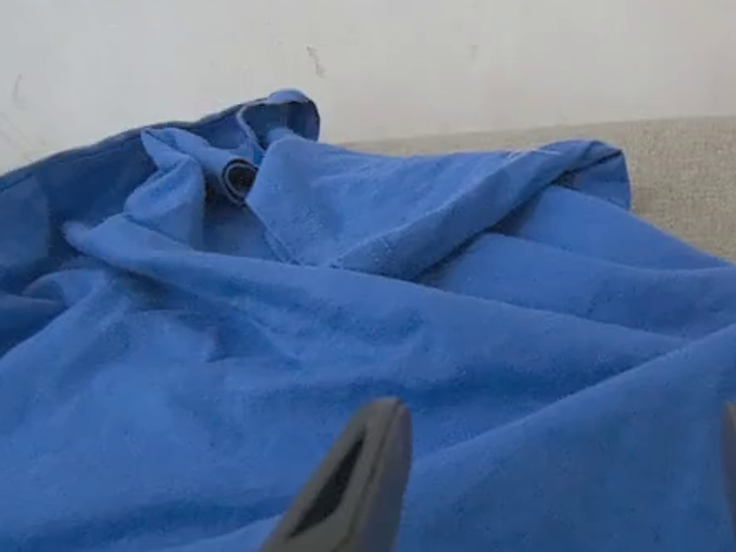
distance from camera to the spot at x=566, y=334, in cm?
22.8
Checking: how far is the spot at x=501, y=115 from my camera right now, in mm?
542
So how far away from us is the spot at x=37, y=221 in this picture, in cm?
36.5
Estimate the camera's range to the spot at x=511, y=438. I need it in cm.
18.5
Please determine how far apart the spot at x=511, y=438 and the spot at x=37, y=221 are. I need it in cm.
24.8
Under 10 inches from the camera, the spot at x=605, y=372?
Yes.
